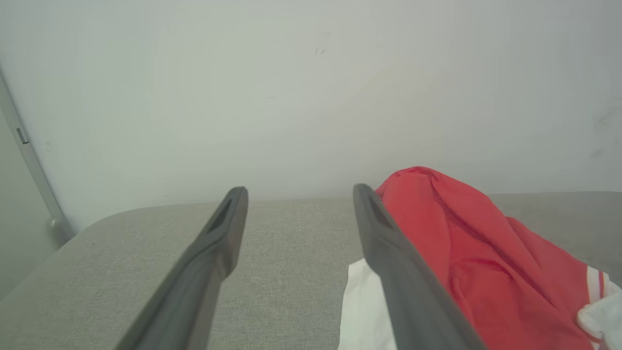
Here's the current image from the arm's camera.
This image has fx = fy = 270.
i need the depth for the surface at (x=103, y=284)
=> approx. 30.2 centimetres
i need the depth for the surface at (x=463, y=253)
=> approx. 31.0 centimetres
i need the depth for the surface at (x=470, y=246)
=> approx. 31.6 centimetres
